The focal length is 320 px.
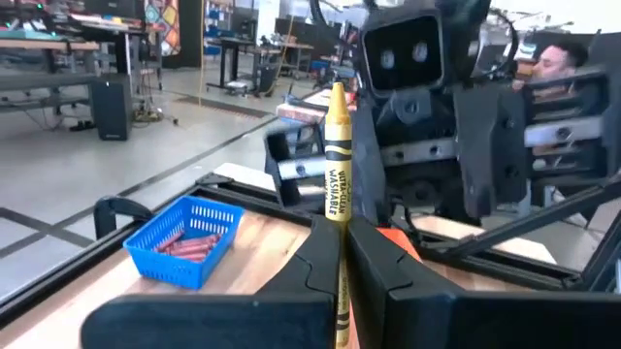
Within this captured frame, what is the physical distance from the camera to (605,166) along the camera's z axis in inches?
6.11

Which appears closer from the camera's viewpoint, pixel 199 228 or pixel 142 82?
pixel 199 228

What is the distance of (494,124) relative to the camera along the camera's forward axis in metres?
0.141

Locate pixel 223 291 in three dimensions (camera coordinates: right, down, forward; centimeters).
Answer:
(-12.2, 15.7, 42.9)

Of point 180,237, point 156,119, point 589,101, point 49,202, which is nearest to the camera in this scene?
point 589,101

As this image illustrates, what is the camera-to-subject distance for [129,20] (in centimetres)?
385.4

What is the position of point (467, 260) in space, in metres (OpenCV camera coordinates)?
(0.270, 0.145, 0.545)

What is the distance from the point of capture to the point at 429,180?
18.9 centimetres

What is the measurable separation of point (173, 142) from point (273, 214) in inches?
120.53

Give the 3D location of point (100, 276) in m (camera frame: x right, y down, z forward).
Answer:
(-0.285, 0.134, 0.417)

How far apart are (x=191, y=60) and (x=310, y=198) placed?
5.941m

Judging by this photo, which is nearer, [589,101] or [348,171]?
[348,171]

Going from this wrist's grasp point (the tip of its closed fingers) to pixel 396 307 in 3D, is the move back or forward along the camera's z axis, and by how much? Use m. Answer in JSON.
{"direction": "back", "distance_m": 0.053}

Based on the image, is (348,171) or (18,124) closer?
(348,171)

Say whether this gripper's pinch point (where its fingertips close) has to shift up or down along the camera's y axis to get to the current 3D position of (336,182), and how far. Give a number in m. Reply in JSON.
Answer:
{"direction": "up", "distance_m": 0.017}

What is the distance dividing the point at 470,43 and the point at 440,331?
187 mm

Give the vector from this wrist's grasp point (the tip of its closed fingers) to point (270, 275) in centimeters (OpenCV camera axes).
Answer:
(-7.4, 12.9, 36.2)

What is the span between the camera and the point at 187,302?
34 millimetres

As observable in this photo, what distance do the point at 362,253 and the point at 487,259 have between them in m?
0.597

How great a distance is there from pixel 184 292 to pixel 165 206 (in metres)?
0.210

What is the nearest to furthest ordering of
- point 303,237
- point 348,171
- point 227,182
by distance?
point 348,171, point 303,237, point 227,182

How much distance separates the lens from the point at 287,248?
0.538 meters

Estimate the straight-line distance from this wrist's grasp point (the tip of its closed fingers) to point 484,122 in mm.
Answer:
88

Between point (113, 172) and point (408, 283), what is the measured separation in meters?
2.933

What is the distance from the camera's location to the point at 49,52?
2998 millimetres

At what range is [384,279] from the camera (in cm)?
6.3

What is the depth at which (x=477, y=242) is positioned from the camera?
0.524 metres
